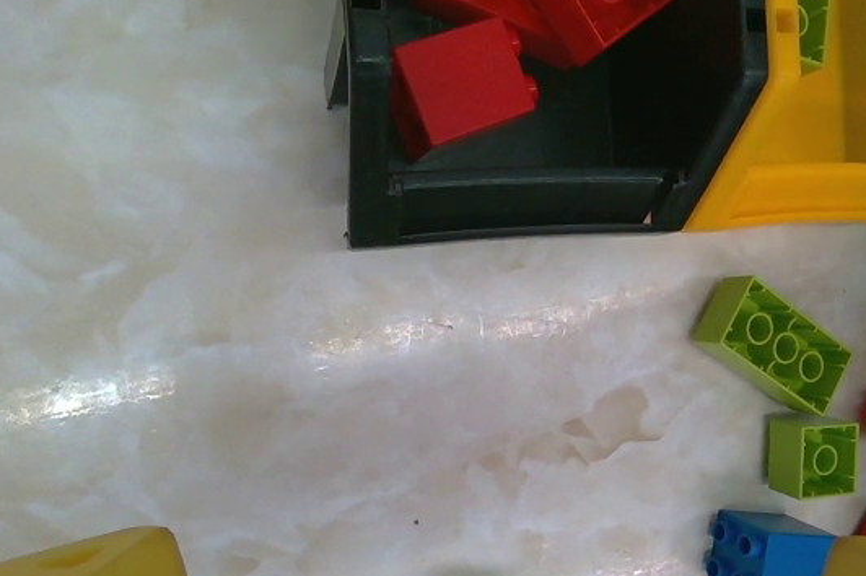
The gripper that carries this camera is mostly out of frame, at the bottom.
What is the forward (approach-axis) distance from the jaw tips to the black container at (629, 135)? The gripper's remaining advance to be level with the black container at (629, 135) is 18.3 cm.
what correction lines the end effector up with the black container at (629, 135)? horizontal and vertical Aiming the tool tip at the black container at (629, 135) without moving forward requires 4.8 cm to the right and 3.2 cm up.
